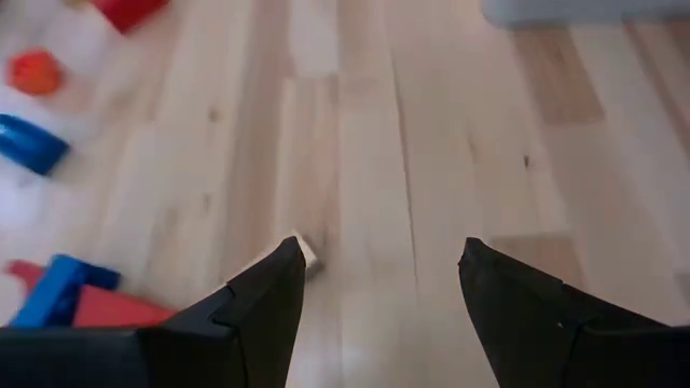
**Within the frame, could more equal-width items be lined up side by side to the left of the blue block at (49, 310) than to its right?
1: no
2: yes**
1: no

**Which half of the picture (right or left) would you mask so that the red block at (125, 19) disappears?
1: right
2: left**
2: left

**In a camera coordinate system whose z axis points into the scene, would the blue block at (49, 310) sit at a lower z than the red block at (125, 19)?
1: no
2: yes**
2: yes

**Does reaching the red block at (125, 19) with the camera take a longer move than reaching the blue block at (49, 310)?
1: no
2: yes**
2: yes

